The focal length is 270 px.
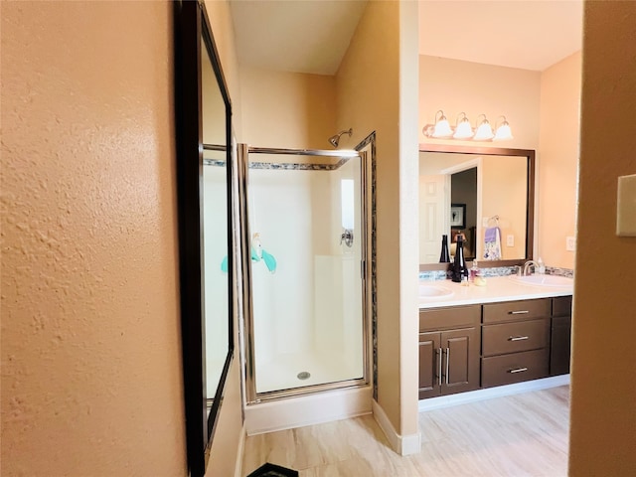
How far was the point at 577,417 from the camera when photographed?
2.32ft

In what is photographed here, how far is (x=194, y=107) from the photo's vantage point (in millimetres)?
602

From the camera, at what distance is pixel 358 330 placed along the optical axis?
2.10 metres

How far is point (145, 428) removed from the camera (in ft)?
1.41

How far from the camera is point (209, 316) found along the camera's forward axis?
79 centimetres

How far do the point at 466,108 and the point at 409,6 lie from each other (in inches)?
52.8

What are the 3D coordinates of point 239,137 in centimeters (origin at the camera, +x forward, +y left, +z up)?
(225, 65, 84)

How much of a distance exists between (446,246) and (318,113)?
5.73 feet

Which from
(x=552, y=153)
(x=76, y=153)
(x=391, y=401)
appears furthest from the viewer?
(x=552, y=153)

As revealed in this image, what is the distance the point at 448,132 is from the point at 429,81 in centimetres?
47

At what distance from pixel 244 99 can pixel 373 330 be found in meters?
2.25

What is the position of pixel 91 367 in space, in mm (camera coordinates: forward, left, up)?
(316, 263, -150)

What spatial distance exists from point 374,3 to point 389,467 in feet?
9.06

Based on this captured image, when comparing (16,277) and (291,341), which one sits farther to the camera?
(291,341)

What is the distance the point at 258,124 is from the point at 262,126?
0.13ft

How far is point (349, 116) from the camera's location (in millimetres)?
2270

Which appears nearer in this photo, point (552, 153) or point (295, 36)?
point (295, 36)

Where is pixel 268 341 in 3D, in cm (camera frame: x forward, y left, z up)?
(255, 46, -96)

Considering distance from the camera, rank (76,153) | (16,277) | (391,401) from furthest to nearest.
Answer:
1. (391,401)
2. (76,153)
3. (16,277)

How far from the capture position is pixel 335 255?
2.52 meters

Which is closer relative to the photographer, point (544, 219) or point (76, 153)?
point (76, 153)

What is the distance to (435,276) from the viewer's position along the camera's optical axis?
8.07 ft

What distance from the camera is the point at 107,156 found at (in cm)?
35
